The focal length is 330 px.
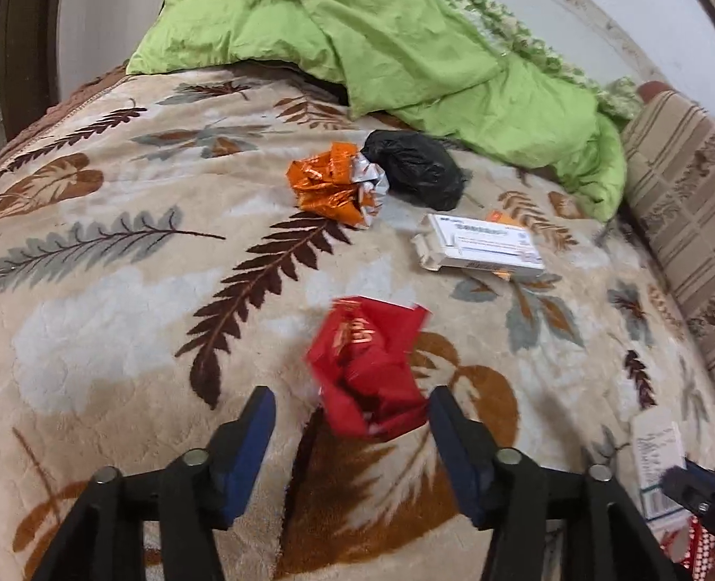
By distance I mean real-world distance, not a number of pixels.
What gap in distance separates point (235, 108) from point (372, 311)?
15.00 inches

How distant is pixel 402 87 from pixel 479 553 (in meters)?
0.562

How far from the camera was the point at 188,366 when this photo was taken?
0.485ft

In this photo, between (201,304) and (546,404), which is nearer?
(201,304)

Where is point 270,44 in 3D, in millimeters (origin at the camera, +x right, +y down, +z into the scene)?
(-127, -371, 374)

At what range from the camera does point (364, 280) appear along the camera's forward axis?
231mm

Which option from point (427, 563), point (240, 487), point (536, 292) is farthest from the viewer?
point (536, 292)

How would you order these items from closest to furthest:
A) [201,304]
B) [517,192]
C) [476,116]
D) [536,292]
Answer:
[201,304], [536,292], [517,192], [476,116]

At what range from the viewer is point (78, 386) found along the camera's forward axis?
116 mm

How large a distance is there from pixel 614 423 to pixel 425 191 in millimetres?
283

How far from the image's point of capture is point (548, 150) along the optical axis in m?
0.538

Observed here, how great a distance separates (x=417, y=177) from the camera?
0.960 ft

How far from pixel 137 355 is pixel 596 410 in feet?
1.099

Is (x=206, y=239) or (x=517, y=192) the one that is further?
(x=517, y=192)

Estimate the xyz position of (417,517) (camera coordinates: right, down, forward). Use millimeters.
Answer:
(30, 108, 127)

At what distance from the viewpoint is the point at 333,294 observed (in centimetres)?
21.2

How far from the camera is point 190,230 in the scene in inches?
8.31

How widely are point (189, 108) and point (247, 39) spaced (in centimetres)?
16.0

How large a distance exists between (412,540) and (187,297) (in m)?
0.180

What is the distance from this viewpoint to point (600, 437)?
0.191m

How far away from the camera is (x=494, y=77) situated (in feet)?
1.624

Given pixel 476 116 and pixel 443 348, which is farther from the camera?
pixel 476 116

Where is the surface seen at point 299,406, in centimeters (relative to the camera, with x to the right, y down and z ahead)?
(-2.9, 5.7, 15.2)
